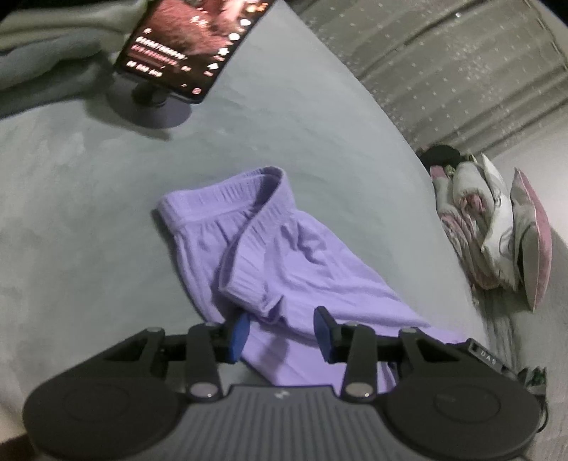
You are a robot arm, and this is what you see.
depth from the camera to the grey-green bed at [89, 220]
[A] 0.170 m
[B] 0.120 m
[B]
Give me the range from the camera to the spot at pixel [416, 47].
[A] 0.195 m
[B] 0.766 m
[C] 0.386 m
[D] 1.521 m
[D]
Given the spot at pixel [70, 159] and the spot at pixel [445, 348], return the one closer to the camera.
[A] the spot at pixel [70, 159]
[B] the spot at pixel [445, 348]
[B]
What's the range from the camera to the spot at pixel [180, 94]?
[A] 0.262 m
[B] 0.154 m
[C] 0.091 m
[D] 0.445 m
[B]
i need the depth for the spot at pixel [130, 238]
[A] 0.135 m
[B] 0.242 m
[A]
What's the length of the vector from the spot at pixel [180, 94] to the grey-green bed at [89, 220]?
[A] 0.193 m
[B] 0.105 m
[B]
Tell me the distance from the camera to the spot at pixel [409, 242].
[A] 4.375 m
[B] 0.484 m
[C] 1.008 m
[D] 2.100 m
[B]
